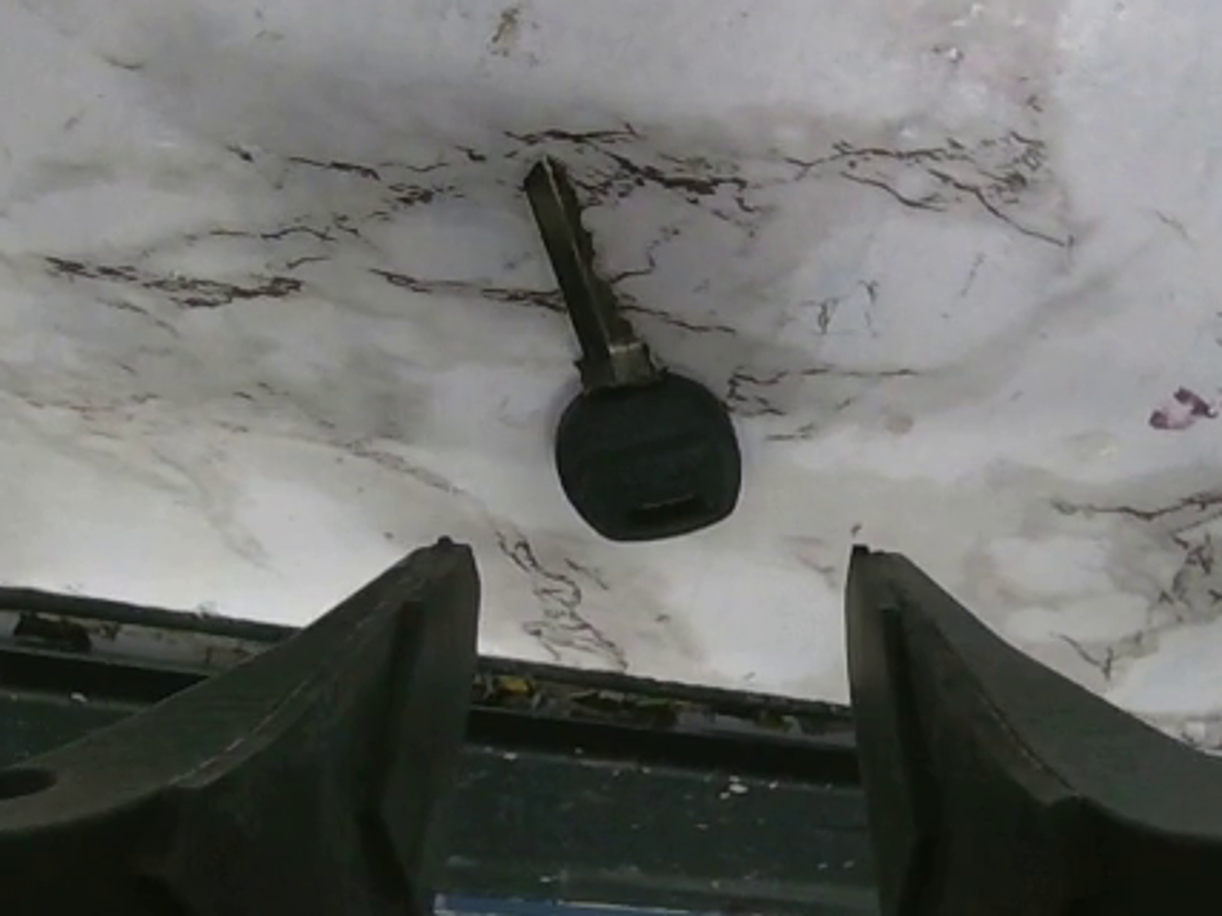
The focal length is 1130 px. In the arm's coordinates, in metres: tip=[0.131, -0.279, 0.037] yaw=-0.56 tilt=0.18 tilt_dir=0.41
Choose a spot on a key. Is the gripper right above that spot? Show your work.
Key: at (648, 447)
Going straight down, the gripper lands at: (650, 470)
Offset right in the image ≈ 0.000 m
Offset up in the image ≈ 0.004 m
Image right, in the arm's axes = (cos(yaw), sin(yaw)) = (cos(-0.56), sin(-0.56)) = (0.847, -0.531)
Image up, in the arm's axes = (-sin(yaw), cos(yaw)) = (0.531, 0.847)
Move = offset right · image right + offset up · image up = 0.000 · (0.847, -0.531) + 0.004 · (0.531, 0.847) = (0.002, 0.003) m
Target = tip + move = (0.131, -0.279) + (0.002, 0.003) = (0.133, -0.276) m
Distance to move = √(0.002² + 0.003²) = 0.004 m
Lined up (within 0.02 m)? 0.004 < 0.02, so yes
